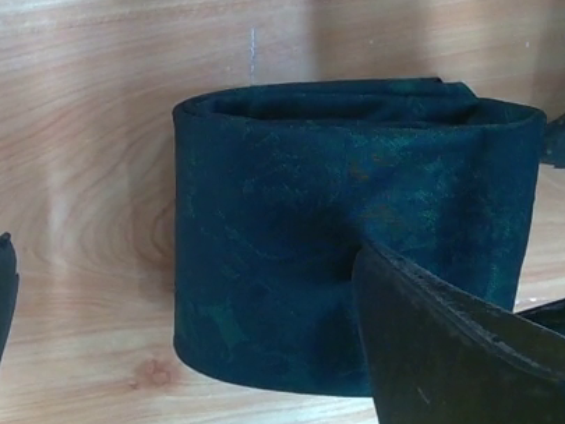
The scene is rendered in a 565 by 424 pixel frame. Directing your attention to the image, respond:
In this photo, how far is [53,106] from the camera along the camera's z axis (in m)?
0.166

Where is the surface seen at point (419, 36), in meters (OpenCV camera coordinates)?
(0.042, -0.055, 0.193)

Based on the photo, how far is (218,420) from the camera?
209 mm

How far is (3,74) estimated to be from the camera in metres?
0.160

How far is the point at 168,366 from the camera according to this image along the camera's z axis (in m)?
0.199

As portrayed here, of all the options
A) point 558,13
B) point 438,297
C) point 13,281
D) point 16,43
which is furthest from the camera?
point 558,13

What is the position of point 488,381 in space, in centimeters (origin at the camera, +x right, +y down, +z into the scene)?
(2.8, 2.3, 9.0)

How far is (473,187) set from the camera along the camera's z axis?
14.9 centimetres

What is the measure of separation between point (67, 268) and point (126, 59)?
0.219ft

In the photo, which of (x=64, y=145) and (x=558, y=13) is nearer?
(x=64, y=145)

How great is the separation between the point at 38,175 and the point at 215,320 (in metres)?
0.069

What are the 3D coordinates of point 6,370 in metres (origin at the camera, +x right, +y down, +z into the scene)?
(-0.088, 0.051, 0.183)

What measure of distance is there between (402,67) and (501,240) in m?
0.065

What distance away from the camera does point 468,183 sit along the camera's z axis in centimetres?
14.8

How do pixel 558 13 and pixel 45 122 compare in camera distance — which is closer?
pixel 45 122

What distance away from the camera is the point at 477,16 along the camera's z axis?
0.646 ft

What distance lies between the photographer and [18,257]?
17.5 centimetres

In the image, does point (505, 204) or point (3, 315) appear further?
point (505, 204)

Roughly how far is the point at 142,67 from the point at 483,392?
0.411 feet

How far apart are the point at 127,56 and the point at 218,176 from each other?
55mm

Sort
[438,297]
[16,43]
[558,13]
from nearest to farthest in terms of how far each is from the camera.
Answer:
[438,297]
[16,43]
[558,13]

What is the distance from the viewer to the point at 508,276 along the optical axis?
164mm

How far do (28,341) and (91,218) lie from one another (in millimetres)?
45
